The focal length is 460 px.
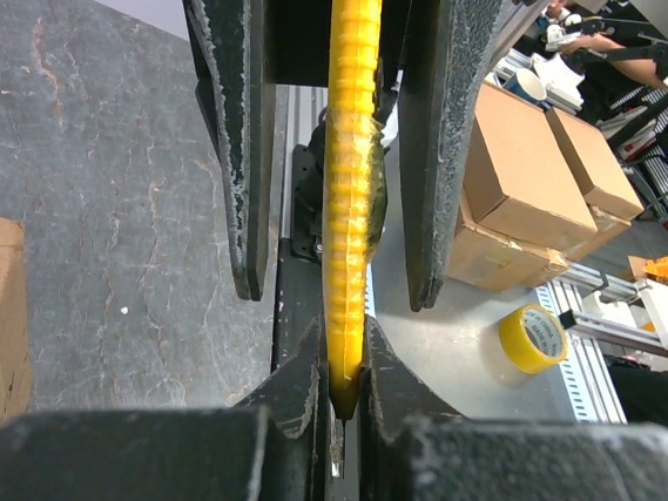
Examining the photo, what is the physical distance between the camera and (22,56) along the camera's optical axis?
1.820 feet

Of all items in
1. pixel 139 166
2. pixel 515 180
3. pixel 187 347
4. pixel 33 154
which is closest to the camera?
pixel 187 347

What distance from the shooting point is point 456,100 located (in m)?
0.09

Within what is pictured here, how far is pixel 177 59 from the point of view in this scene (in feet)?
2.23

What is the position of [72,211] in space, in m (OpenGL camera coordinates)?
(-0.266, 0.039, -0.476)

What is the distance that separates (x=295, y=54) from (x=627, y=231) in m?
3.66

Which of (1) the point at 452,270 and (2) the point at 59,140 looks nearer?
(2) the point at 59,140

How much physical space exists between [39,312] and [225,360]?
0.558ft

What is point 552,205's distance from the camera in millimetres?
607

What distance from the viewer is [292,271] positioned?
0.56 metres

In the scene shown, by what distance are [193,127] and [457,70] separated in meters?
0.58

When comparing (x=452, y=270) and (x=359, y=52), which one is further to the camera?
(x=452, y=270)

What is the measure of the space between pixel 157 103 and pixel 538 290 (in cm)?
66.5

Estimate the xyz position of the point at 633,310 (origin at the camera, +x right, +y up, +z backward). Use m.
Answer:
(0.610, -0.122, -0.906)

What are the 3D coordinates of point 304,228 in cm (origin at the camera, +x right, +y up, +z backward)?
(-3.8, 2.9, -60.0)

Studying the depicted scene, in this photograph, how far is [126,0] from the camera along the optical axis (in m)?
0.69

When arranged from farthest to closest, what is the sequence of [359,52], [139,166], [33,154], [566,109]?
1. [566,109]
2. [139,166]
3. [33,154]
4. [359,52]

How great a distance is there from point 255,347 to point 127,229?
185 millimetres

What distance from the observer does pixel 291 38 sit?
5.41 inches

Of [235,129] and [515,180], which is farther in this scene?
[515,180]

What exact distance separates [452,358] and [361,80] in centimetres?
56.8

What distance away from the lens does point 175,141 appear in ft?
1.94

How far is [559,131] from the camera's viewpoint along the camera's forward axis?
778mm
